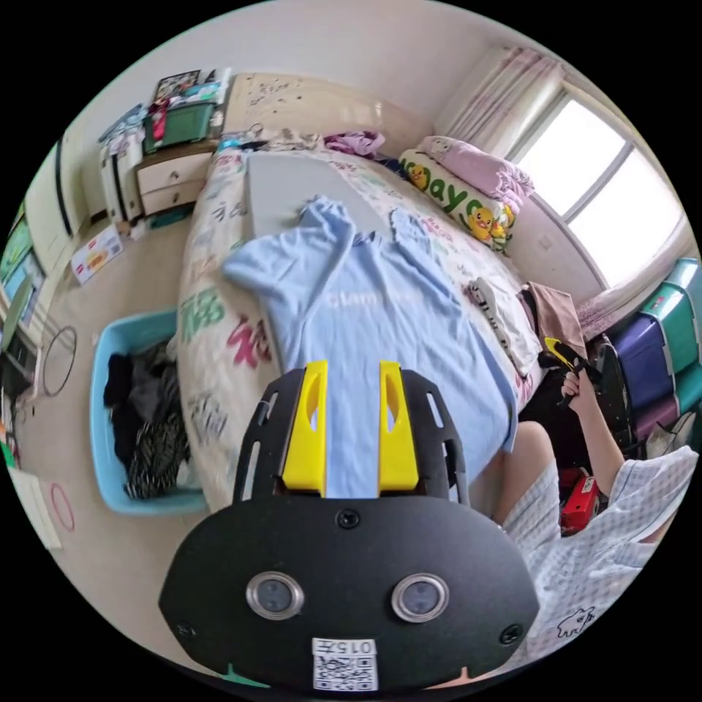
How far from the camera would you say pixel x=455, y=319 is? 487 millimetres
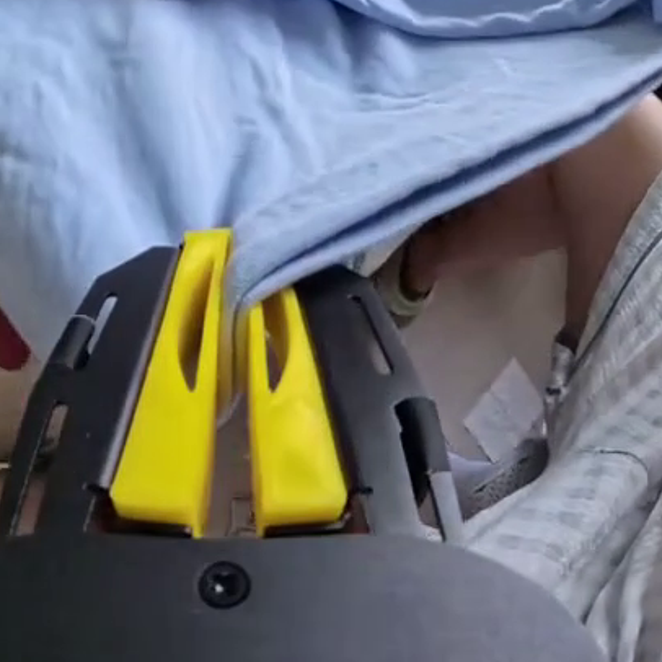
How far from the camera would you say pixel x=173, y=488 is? 66 millimetres
